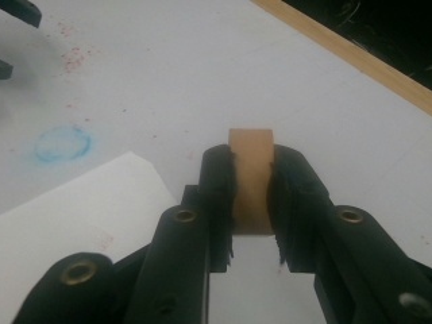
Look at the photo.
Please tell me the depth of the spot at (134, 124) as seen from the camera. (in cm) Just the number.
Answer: 30.7
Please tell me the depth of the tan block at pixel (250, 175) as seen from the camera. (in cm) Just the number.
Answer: 9.7
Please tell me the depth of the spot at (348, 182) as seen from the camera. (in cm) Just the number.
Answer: 29.1
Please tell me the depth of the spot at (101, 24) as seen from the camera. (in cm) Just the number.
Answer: 41.6
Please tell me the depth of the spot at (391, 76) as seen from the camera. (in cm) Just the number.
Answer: 45.1
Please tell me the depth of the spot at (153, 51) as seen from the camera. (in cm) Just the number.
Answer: 39.0
